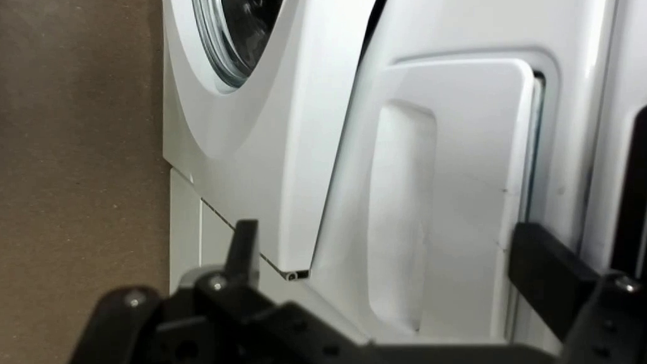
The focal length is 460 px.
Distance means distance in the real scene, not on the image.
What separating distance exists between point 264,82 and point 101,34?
648 mm

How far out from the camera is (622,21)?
0.471ft

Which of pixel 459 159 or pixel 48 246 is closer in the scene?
pixel 459 159

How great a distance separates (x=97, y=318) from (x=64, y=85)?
2.625ft

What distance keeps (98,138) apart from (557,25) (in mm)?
804

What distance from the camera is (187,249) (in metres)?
0.72

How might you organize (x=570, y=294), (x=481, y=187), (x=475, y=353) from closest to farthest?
(x=475, y=353) → (x=570, y=294) → (x=481, y=187)

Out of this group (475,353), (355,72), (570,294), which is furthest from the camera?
(355,72)

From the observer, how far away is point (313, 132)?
0.25 meters

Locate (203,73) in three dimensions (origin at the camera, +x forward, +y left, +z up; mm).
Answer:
(441, 116, 105)

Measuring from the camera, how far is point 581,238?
15.8 cm

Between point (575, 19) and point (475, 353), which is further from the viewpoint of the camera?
point (575, 19)

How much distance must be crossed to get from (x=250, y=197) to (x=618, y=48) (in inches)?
9.06

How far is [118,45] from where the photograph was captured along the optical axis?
794 millimetres

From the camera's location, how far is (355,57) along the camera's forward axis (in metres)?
0.23

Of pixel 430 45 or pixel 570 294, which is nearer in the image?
pixel 570 294

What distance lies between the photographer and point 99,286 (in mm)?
847

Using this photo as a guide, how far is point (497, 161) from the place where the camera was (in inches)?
6.74

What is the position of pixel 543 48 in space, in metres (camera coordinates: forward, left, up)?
(0.163, -0.074, 0.045)

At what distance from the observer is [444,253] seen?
19.5 cm

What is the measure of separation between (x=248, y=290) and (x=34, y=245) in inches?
32.99

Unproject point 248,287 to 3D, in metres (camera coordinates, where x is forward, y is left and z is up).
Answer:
(0.113, 0.019, -0.026)

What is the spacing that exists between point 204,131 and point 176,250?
0.47m
